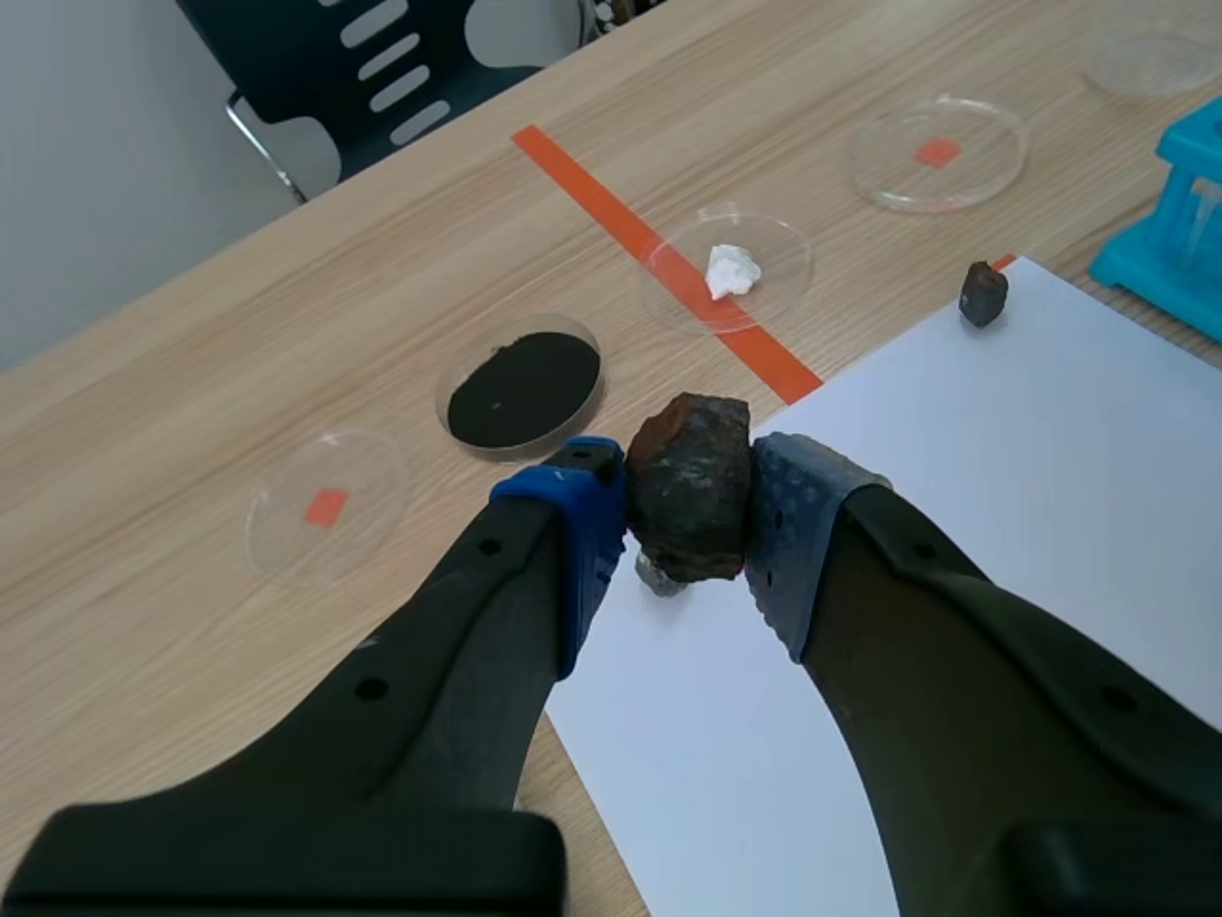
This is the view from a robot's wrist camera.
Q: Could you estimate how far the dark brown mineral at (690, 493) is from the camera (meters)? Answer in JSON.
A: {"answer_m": 0.14}
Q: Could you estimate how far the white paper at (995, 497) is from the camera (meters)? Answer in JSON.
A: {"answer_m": 0.29}
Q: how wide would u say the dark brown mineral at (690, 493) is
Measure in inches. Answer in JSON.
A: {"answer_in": 1}
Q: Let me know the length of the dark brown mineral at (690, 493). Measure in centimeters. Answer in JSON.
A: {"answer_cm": 4}
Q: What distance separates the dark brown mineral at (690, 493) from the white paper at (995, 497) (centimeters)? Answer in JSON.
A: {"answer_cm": 20}
